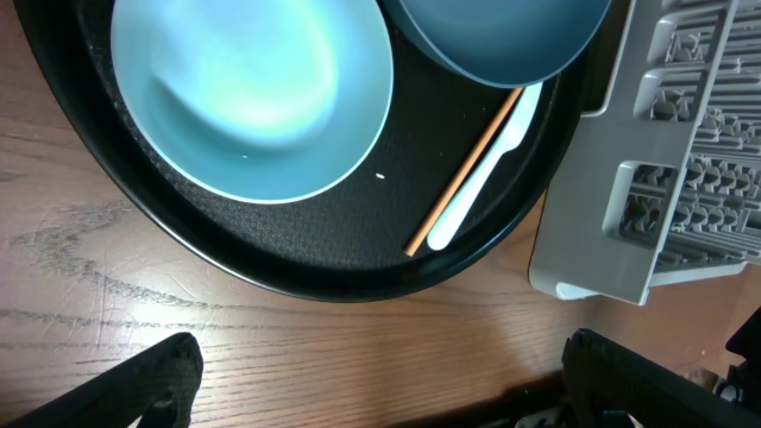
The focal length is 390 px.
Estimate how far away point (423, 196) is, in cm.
28.4
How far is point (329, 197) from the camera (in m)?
0.25
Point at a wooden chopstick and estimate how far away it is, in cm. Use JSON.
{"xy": [447, 195], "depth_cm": 29.0}
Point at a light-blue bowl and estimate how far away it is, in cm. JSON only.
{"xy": [255, 77], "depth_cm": 20.5}
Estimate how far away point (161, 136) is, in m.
0.16
